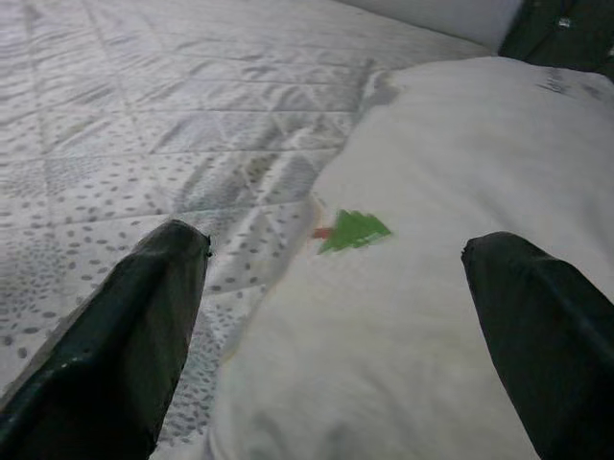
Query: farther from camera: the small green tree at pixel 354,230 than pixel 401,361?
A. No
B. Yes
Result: B.
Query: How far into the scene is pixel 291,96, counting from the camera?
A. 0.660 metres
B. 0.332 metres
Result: A.
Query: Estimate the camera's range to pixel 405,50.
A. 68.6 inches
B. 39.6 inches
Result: B.
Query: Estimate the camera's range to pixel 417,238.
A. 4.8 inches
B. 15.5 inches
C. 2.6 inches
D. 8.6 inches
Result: D.
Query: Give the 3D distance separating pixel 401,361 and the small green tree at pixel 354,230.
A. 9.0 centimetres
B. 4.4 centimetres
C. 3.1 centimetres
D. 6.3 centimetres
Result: A.
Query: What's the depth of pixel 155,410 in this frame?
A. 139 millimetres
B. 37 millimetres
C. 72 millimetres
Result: C.
